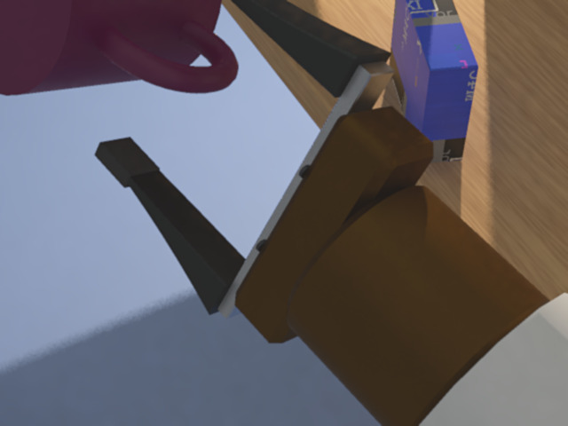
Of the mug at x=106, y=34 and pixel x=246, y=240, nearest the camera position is the mug at x=106, y=34.
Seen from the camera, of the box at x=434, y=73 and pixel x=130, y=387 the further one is pixel x=130, y=387.
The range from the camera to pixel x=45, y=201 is 1.5m.
